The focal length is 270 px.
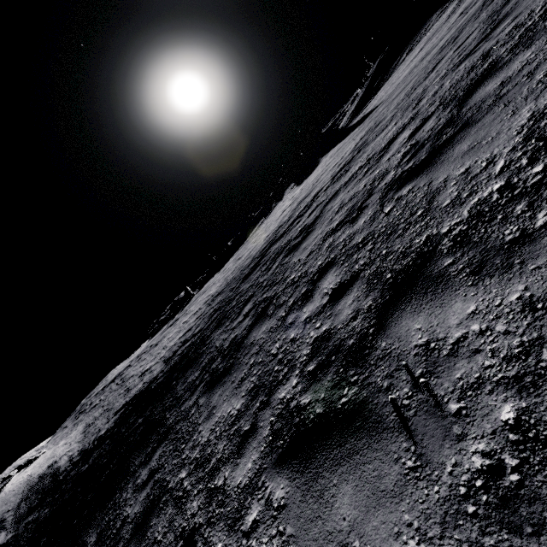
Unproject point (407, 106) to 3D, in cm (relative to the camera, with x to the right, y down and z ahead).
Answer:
(381, -476, 779)

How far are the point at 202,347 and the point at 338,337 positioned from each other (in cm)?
770

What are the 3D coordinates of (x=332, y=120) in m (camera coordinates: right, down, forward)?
(10.70, -27.64, 49.28)

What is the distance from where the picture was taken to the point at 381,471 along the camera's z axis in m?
1.82

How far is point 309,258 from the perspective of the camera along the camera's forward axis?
604 centimetres

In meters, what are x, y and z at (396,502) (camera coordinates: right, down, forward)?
(0.73, 1.37, 1.63)

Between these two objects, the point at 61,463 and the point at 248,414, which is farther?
the point at 61,463

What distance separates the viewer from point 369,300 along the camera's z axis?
317 cm

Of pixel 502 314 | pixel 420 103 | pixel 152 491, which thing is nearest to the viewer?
pixel 502 314

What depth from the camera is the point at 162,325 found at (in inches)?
2048

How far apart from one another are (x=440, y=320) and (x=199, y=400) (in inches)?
228

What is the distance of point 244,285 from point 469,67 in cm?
871

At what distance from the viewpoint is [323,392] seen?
284 centimetres

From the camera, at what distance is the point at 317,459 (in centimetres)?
235

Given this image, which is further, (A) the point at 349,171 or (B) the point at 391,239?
(A) the point at 349,171

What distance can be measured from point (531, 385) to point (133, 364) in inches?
1123

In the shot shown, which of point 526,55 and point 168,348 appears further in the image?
point 168,348

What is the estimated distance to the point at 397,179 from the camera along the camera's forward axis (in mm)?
4777

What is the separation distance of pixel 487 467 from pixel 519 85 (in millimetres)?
4367

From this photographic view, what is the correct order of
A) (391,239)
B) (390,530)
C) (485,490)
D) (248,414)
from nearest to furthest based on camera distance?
(485,490) → (390,530) → (391,239) → (248,414)

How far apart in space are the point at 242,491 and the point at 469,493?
2.40 metres

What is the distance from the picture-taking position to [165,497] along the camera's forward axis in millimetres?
4660

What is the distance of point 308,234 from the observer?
7.66 metres
